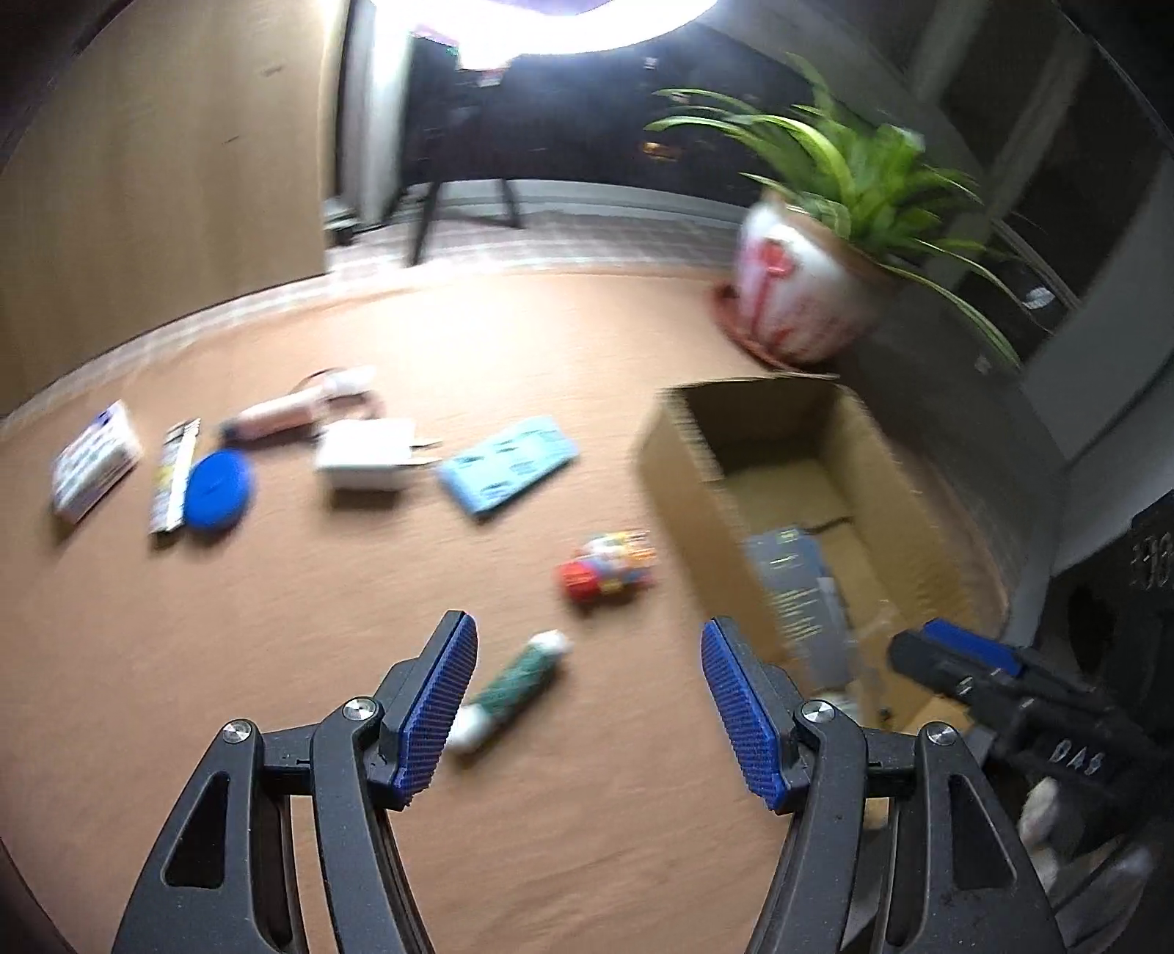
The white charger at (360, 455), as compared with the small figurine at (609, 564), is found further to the left in the image.
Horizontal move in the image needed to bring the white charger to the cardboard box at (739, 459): right.
